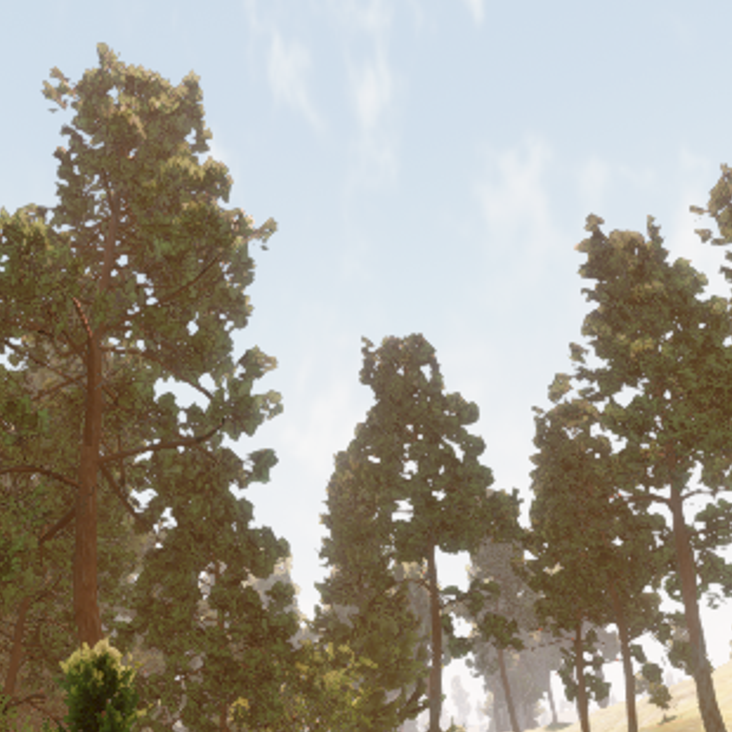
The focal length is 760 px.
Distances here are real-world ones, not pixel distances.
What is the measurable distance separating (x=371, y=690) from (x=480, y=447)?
746 inches

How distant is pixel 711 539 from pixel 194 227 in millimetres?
28448

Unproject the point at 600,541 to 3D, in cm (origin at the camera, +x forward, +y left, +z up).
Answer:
(3921, -1187, -928)

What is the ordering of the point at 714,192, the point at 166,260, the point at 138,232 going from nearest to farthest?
the point at 166,260 → the point at 138,232 → the point at 714,192

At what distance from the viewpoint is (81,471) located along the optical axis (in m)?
32.7

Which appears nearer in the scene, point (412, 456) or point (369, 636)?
point (412, 456)

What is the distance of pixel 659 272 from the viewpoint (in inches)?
1639

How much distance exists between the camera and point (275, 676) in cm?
3273

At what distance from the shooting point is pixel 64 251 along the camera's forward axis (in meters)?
39.3

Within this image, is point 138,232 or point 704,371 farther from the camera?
point 138,232

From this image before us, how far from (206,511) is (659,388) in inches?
949

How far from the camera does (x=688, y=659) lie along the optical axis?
39.5m

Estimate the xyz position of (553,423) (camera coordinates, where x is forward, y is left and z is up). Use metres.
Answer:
(45.24, -10.70, -3.71)

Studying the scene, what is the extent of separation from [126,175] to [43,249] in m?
10.3

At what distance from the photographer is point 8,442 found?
1166 inches

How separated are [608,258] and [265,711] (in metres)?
29.9

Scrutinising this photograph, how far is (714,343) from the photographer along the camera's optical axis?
124 ft

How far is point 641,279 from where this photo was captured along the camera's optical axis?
41319mm

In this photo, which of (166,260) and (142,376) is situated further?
(142,376)

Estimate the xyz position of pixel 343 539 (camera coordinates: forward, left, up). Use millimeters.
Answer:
(43082, 1446, -10302)

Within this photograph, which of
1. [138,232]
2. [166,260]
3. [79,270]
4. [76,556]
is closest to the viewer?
[76,556]

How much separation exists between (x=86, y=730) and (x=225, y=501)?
22.3 meters

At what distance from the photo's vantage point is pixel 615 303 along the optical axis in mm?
43795
